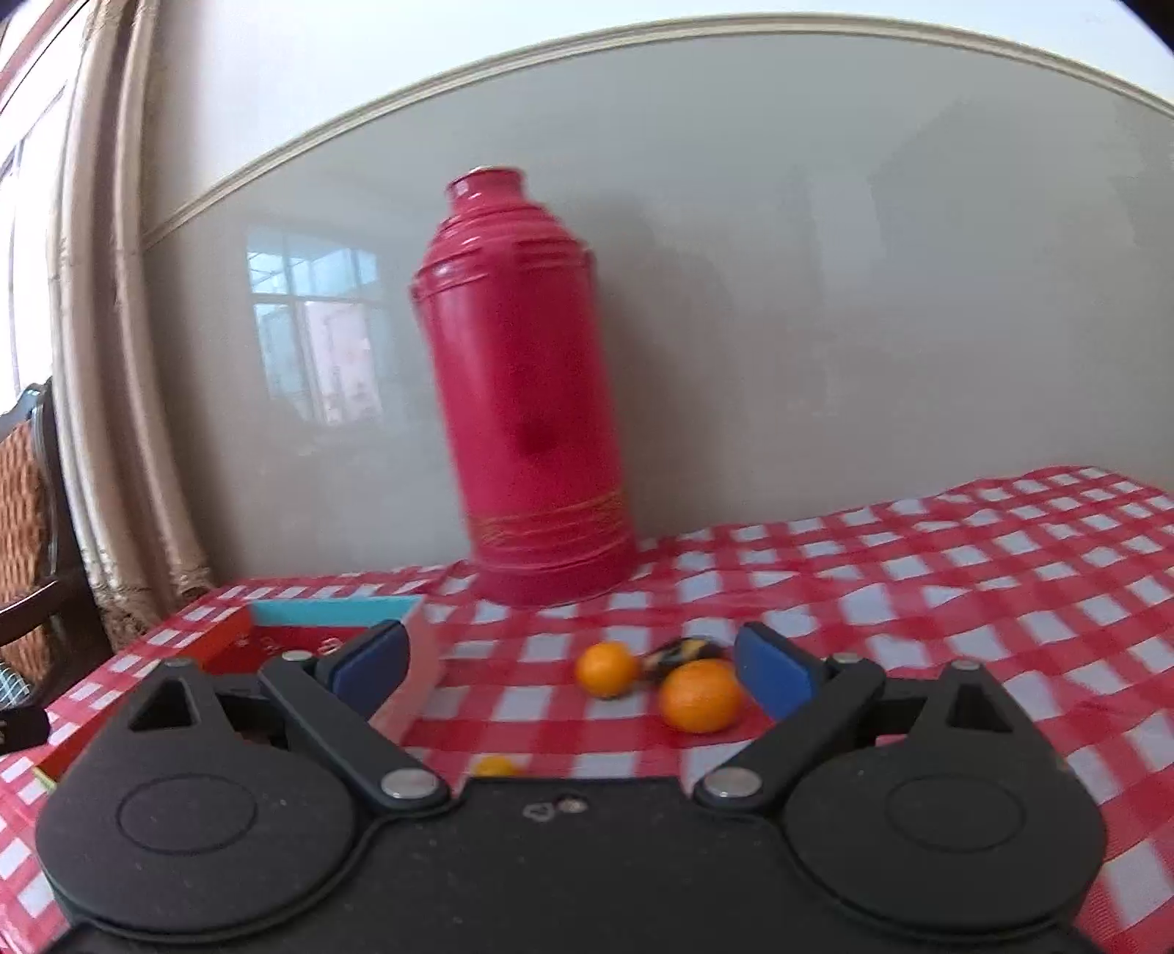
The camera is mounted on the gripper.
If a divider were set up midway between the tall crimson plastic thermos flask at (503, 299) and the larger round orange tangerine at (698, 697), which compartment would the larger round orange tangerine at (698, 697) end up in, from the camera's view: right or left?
right
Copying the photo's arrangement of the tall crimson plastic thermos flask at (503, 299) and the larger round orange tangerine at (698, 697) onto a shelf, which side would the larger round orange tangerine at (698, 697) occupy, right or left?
right
